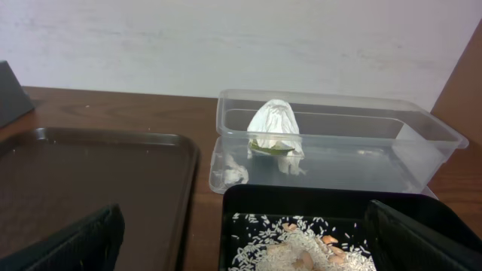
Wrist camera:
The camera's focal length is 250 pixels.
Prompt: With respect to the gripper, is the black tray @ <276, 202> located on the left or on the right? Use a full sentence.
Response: With the gripper as reference, the black tray @ <276, 202> sits to the right.

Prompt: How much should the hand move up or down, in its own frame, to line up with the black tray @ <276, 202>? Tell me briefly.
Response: Go 0.132 m down.

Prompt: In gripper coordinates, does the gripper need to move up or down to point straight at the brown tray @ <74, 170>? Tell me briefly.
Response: The gripper should go down.

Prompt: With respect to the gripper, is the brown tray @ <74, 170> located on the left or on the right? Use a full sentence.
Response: With the gripper as reference, the brown tray @ <74, 170> sits to the left.

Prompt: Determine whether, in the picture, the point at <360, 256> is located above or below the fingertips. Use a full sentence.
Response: The point at <360, 256> appears below the fingertips in the picture.

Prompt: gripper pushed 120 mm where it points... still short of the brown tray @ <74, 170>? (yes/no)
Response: Yes.

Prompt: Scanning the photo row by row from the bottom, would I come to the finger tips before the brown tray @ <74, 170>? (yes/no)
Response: Yes.

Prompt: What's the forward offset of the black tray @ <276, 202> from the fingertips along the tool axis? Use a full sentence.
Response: The remaining forward travel before the fingers are even with the black tray @ <276, 202> is 0.171 m.

